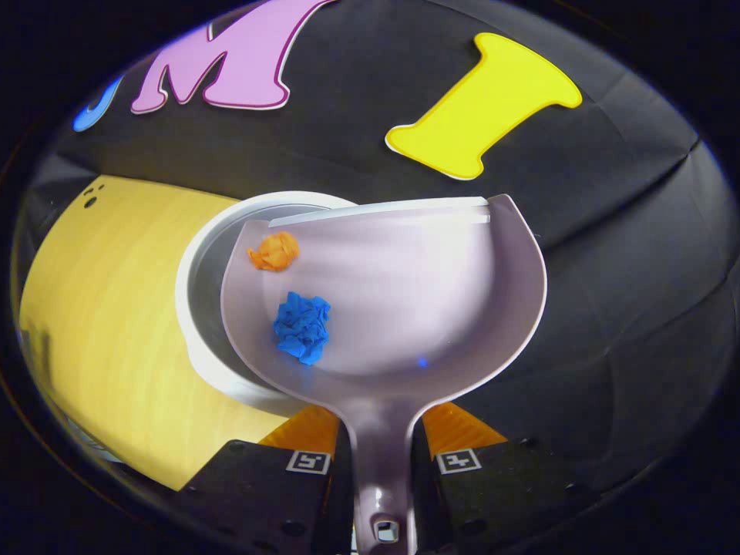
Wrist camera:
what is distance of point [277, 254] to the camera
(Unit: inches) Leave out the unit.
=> 7
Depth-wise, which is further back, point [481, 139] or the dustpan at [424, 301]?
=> point [481, 139]
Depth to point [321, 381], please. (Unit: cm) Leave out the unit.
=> 13
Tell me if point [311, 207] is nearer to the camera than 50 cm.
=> Yes.
